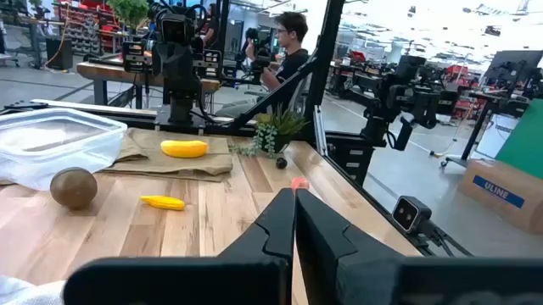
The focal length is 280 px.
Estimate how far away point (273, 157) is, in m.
0.660
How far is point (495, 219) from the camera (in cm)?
258.8
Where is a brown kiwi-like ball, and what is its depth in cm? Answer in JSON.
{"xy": [74, 185], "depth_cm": 36.0}
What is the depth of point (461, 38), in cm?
394.0
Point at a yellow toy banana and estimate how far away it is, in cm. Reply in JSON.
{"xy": [159, 202], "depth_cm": 39.9}
